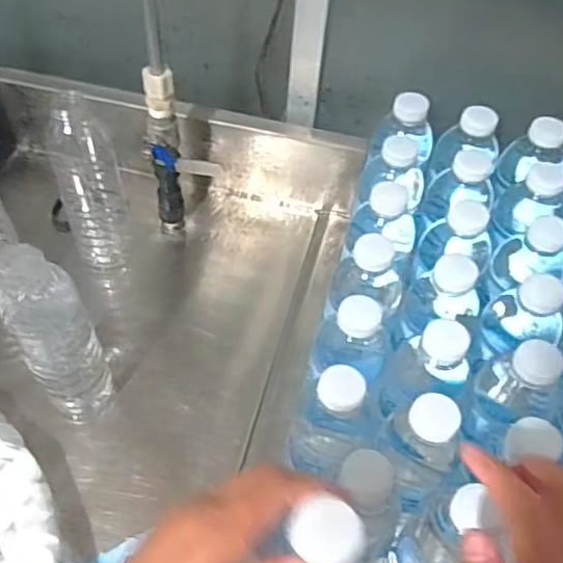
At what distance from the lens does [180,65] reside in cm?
74.4

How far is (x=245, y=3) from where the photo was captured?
66.3 cm

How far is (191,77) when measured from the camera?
2.468ft

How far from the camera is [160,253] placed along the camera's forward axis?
721mm

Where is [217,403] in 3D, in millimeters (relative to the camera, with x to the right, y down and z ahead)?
(-60, 115, 595)

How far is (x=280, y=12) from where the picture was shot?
2.130ft

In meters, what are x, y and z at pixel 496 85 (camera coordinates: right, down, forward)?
(0.234, -0.215, 0.731)

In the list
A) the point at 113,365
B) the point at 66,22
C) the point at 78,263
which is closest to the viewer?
the point at 113,365

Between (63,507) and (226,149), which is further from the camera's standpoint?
(226,149)

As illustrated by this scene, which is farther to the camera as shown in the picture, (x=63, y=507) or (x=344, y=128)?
(x=344, y=128)

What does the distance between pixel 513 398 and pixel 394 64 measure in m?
0.39

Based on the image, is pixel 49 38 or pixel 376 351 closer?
pixel 376 351

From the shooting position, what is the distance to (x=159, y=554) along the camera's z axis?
26.9cm

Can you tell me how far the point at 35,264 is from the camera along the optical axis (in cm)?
43.9

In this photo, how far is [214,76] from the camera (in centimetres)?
74.7

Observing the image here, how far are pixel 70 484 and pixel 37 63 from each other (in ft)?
1.76

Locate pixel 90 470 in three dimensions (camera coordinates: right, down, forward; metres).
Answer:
(-0.169, 0.167, 0.551)

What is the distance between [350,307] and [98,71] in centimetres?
48.8

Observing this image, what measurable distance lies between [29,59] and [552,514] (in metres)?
0.76

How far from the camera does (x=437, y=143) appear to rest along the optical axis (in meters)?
0.65

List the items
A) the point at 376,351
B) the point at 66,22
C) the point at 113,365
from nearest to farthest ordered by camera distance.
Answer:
the point at 376,351, the point at 113,365, the point at 66,22

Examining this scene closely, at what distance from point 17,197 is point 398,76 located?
475mm
